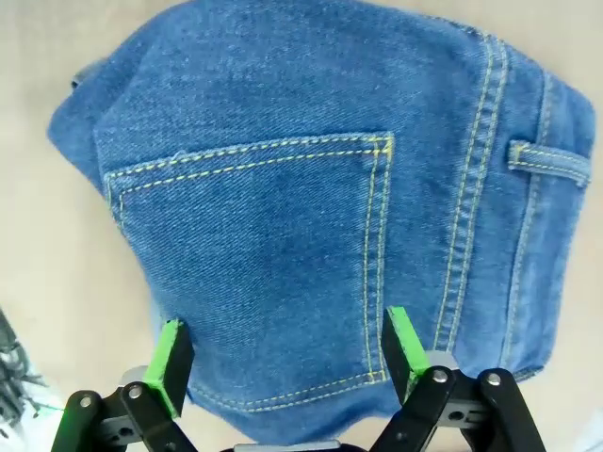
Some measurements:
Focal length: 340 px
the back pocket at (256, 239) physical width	10 cm
